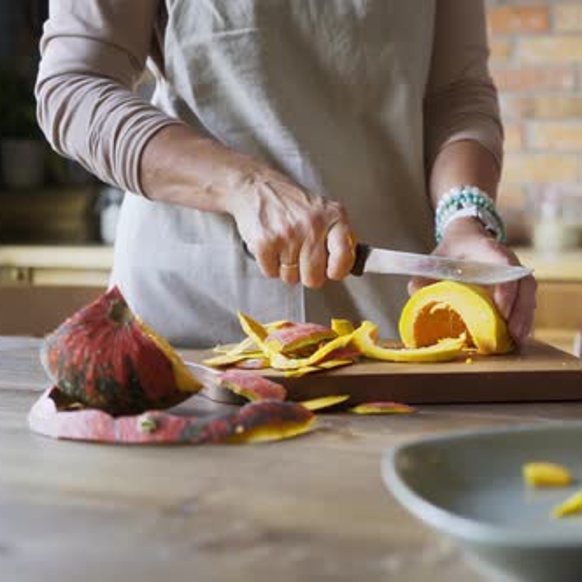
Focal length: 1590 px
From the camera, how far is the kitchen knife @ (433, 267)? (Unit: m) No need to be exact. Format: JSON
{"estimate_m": 1.71}
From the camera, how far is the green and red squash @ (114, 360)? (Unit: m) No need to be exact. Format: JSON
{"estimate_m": 1.39}
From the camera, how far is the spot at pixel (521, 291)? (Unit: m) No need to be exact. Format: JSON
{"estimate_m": 1.78}
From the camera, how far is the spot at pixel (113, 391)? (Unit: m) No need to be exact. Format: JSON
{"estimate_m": 1.39}
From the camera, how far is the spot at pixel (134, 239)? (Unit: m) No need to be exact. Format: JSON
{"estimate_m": 2.05}
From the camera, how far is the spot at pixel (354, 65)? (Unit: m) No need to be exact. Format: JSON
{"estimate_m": 2.04}
